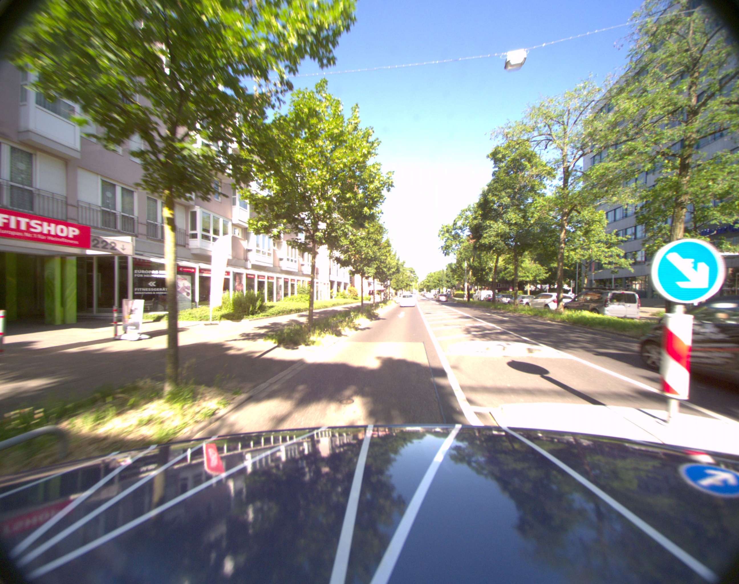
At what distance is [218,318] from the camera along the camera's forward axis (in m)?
11.2

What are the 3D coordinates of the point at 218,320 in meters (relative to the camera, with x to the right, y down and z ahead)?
(-6.55, 1.10, 11.17)

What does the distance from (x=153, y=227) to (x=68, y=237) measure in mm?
7836

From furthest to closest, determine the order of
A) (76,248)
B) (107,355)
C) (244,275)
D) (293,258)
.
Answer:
(293,258) > (244,275) > (76,248) > (107,355)

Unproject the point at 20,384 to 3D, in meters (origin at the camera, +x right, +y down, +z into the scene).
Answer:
(-5.72, 1.46, 4.23)

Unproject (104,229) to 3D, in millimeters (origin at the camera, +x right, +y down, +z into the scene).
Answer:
(-11736, -2866, 11422)

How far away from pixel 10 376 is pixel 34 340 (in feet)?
15.3

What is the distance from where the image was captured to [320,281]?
32.3 meters

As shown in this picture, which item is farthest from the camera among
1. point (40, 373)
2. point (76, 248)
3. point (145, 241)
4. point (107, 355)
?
point (145, 241)

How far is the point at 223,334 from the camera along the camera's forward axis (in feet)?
30.3

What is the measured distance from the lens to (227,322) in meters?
11.4

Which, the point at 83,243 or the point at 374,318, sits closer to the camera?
the point at 83,243

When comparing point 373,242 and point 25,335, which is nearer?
point 25,335

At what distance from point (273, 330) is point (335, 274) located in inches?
1179

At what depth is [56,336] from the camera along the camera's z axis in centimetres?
813

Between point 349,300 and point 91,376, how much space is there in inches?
1061

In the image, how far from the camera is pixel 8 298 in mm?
10654

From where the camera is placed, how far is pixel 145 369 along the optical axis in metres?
5.23

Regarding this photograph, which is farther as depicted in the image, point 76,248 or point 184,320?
point 184,320

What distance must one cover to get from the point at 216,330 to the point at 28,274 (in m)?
13.2

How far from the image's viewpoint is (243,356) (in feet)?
20.7

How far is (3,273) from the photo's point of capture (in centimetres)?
1061

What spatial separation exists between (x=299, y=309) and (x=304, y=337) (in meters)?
9.66
